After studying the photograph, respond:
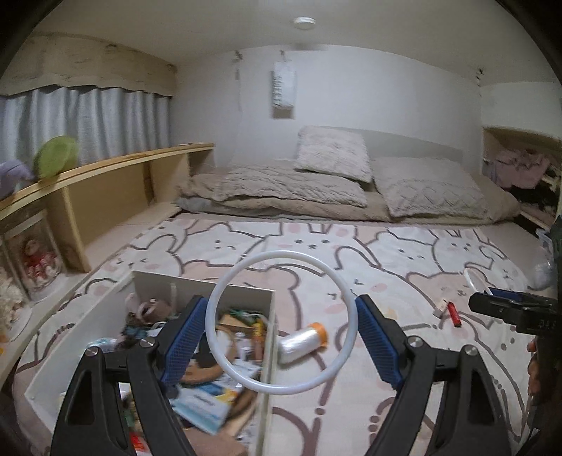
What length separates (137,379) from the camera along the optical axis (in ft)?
0.159

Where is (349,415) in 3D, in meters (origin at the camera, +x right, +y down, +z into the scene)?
(0.094, 0.234, 0.207)

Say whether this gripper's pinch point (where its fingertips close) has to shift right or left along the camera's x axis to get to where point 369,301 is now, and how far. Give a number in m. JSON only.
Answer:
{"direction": "right", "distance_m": 0.047}

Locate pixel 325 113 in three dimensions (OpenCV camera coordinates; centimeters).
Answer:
(27.1, -74.0, 107.8)

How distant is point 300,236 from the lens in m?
0.727

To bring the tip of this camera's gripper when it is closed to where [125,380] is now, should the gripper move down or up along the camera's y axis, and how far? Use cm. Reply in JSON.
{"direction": "down", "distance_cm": 2.0}

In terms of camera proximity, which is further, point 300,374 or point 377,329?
point 300,374

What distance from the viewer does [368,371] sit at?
27.1 cm

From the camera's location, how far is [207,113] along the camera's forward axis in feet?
3.746

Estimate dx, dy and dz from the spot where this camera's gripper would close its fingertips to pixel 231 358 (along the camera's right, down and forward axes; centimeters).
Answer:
(-5.3, 9.7, 8.2)

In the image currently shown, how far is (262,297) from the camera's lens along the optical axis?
1.010 ft

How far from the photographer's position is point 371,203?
0.875 meters

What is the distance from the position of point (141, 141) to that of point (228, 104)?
56.7 centimetres

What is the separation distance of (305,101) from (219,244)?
969 mm

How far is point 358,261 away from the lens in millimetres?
574

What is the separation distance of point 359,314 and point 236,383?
157mm

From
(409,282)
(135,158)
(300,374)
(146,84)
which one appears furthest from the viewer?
(146,84)

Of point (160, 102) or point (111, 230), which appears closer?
point (111, 230)

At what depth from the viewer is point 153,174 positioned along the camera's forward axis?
3.239 ft

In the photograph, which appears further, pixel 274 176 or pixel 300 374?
pixel 274 176

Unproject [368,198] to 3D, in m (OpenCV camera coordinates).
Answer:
(0.407, -0.191, 0.911)

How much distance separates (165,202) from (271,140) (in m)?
0.702

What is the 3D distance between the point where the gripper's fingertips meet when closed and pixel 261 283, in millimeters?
389

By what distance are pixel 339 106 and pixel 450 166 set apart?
2.455 feet

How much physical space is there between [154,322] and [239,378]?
252 mm

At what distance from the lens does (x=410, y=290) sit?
0.443 m

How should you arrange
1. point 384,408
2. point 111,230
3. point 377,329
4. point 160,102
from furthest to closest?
point 160,102 → point 111,230 → point 384,408 → point 377,329
